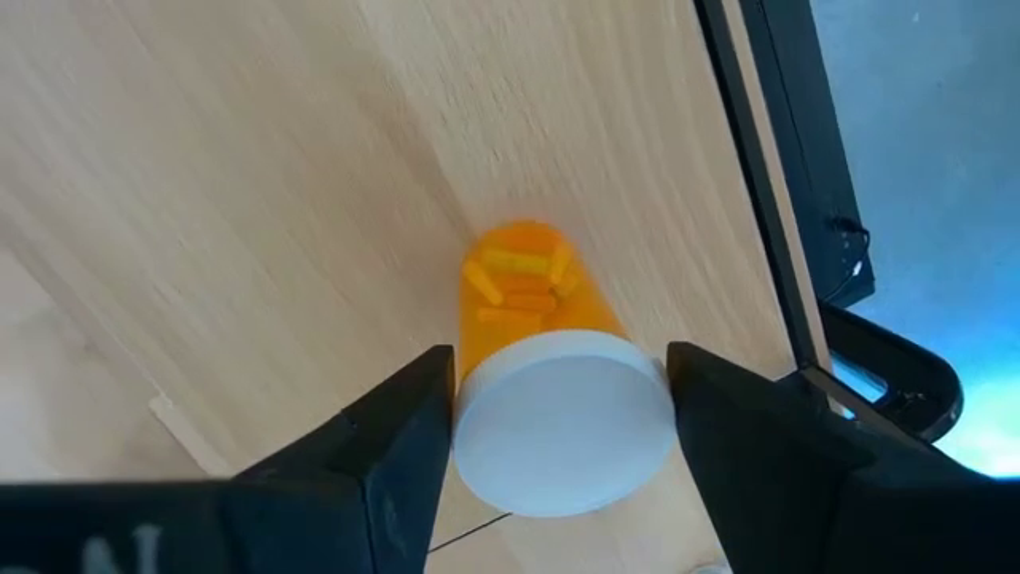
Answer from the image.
> teleop here, will the white cap fit between the pads at 0.017 m open?
a: No
b: Yes
a
> please estimate depth for the light wood board seen at column 266, row 152
a: 0.140 m
b: 0.225 m
a
> distance camera the white cap
a: 0.045 m
b: 0.096 m
b
